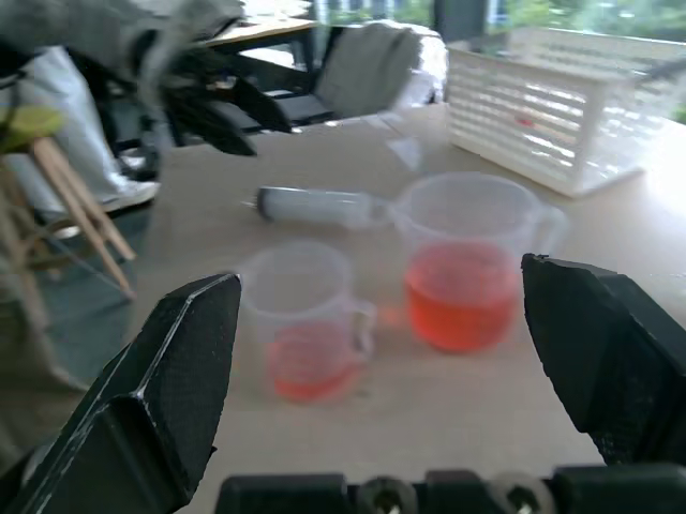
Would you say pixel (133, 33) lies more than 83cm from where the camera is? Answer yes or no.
No.
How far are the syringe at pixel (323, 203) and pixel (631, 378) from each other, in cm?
Estimated: 40.5cm.
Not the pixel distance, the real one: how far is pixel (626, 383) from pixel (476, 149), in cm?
Around 57.0cm.
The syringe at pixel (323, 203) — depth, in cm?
It's about 45.9cm away.
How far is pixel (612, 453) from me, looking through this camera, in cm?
Roughly 6.9cm from the viewpoint.
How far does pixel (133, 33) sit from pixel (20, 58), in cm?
That's roughly 13.3cm.
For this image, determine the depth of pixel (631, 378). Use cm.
That's 6.5cm.
